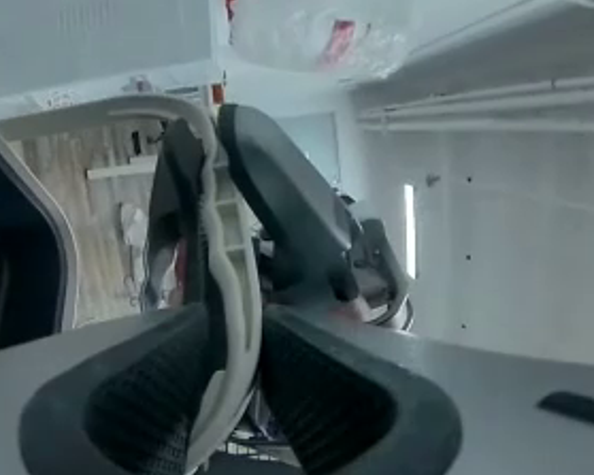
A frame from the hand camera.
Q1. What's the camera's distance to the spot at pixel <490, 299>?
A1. Roughly 353.5cm from the viewpoint.

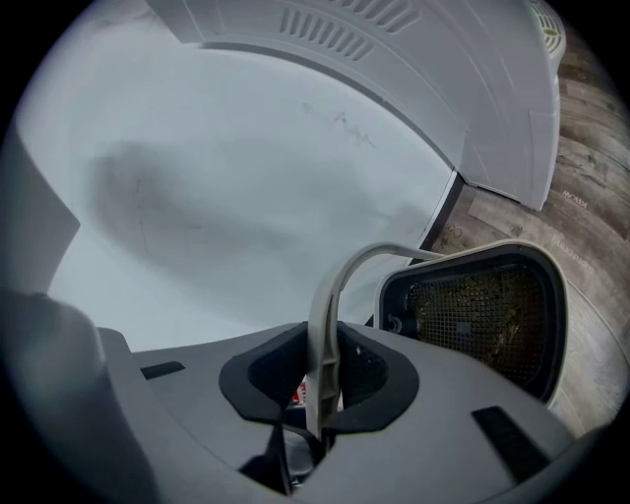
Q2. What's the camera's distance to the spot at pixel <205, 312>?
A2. Roughly 35.7cm from the viewpoint.

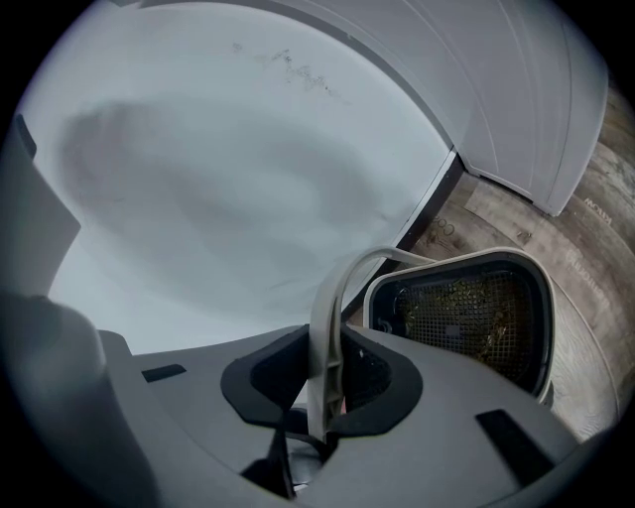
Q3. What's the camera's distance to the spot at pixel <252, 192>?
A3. Roughly 22.1cm from the viewpoint.

